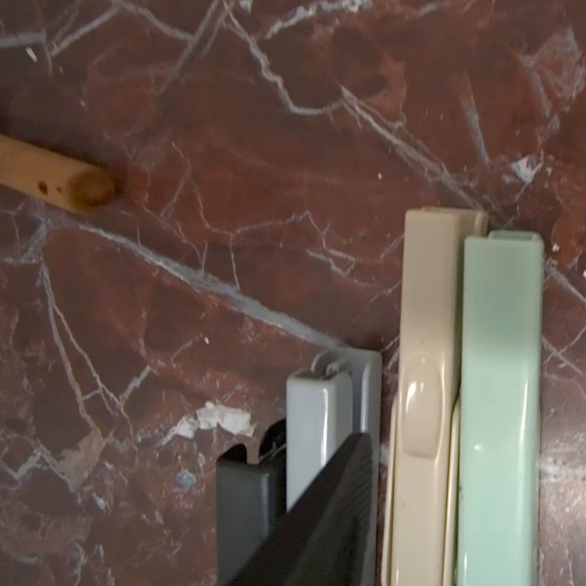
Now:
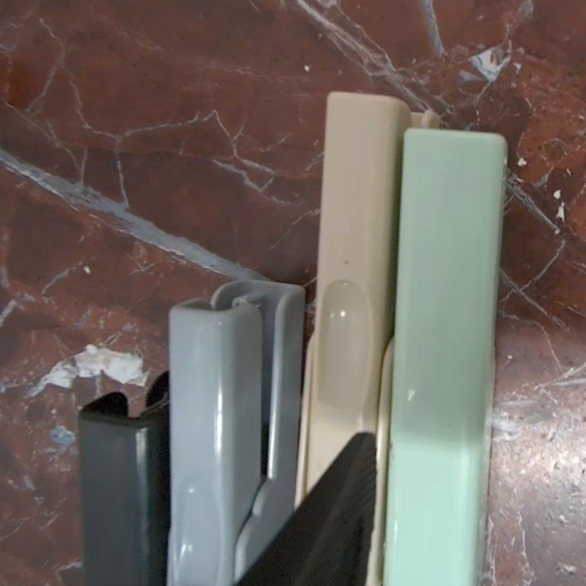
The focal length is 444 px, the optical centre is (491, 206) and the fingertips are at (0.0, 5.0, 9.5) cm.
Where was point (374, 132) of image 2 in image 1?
[442, 241]
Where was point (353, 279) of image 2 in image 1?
[428, 355]
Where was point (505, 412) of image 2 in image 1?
[550, 458]
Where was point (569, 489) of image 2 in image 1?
out of view
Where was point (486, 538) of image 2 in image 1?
[538, 568]
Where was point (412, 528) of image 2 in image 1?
[478, 559]
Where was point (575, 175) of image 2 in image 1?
out of view
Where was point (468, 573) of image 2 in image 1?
out of view
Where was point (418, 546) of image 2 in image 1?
[483, 574]
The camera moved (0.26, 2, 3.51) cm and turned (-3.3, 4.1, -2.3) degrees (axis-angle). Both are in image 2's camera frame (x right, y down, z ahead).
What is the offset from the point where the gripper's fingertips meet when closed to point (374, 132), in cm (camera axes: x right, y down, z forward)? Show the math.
Match in image 1: (442, 241)
Lens distortion: small, but non-square pixels can throw off triangulation
Depth by eye ≈ 11.7 cm
Right of the camera ≈ -3.1 cm
Down from the camera ≈ -1.8 cm
From the fingertips = (right, down, depth) - fingertips = (-3.1, -1.8, 11.7) - (0.0, 5.0, 9.5) = (-3.1, -6.8, 2.2) cm
Is that point where the fingertips would close? no
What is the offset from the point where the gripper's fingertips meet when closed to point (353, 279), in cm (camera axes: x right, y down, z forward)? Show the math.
Match in image 1: (428, 355)
Lens distortion: small, but non-square pixels can throw off triangulation
Depth by eye ≈ 12.1 cm
Right of the camera = (x - centre x) · depth / focal length = (353 - 491) · 12.1 / 444 = -3.8 cm
Down from the camera = (y - centre y) · depth / focal length = (279 - 206) · 12.1 / 444 = 2.0 cm
From the fingertips = (right, down, depth) - fingertips = (-3.8, 2.0, 12.1) - (0.0, 5.0, 9.5) = (-3.8, -3.0, 2.6) cm
Is that point where the fingertips would close? no
